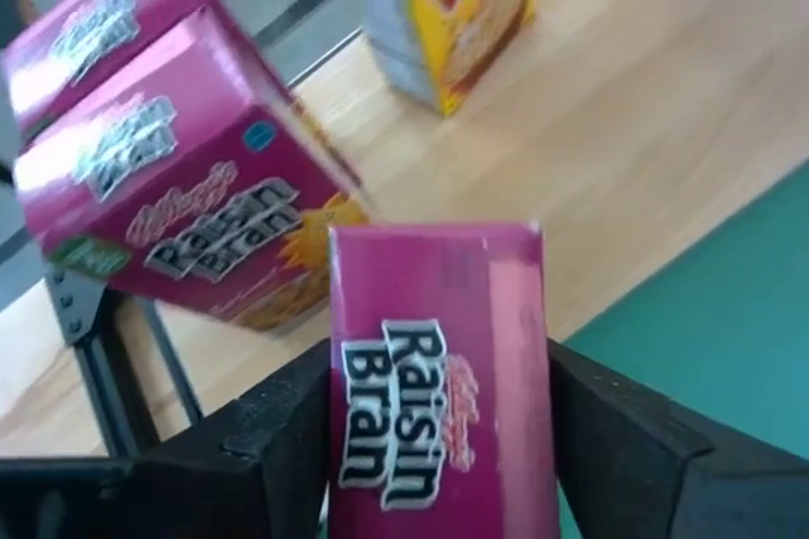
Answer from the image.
Query: Work out how far the gripper fingertips are from the pink Raisin Bran box at pixel (438, 376).
1: 0.9 centimeters
2: 4.9 centimeters
3: 1.5 centimeters
4: 2.8 centimeters
Result: 4
